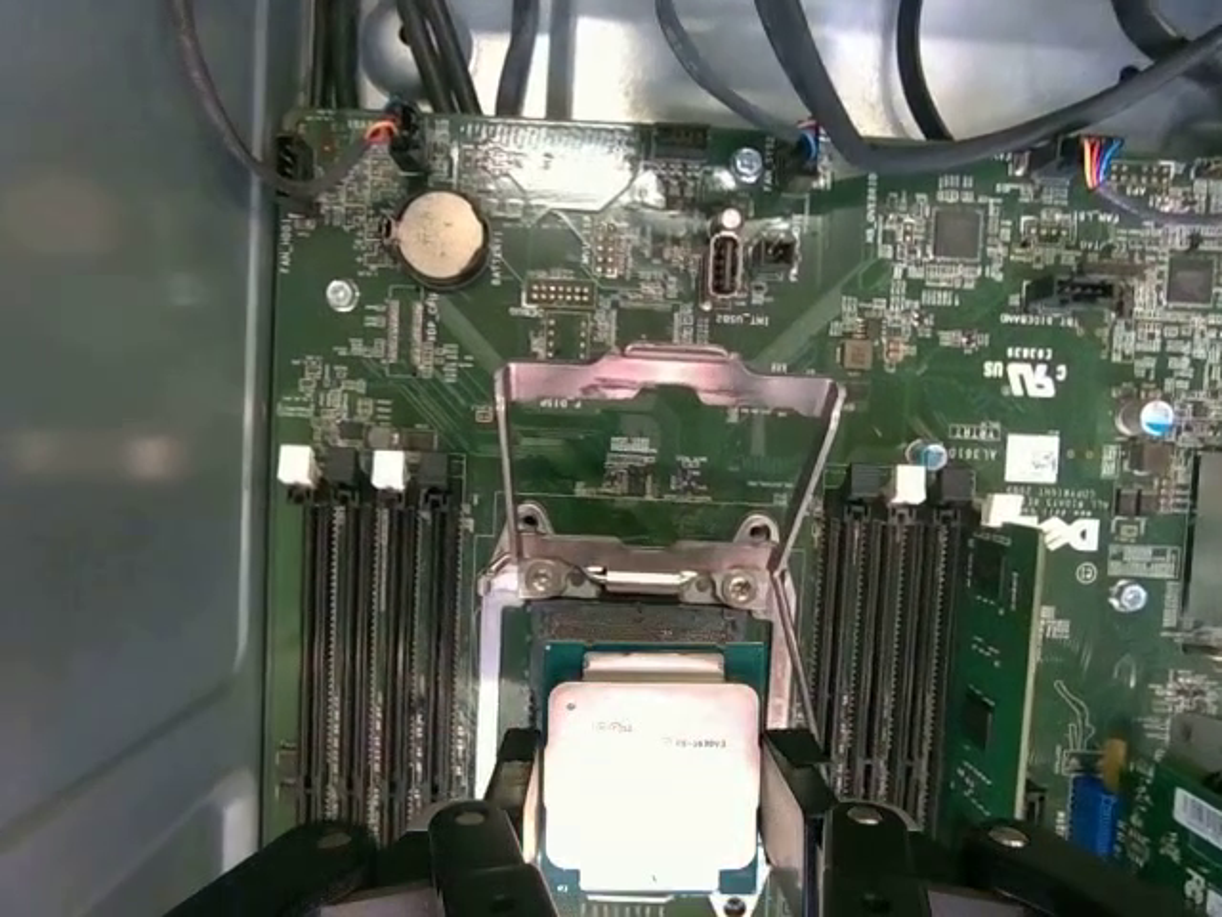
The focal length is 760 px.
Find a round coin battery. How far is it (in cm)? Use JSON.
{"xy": [438, 237], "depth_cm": 17.5}
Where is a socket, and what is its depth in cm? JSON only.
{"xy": [646, 621], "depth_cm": 16.4}
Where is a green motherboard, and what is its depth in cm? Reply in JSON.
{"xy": [955, 365], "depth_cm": 18.5}
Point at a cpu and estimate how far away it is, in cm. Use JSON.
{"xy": [652, 788], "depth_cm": 15.1}
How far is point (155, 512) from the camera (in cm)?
14.3
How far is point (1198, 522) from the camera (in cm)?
18.5
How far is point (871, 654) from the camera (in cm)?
18.5
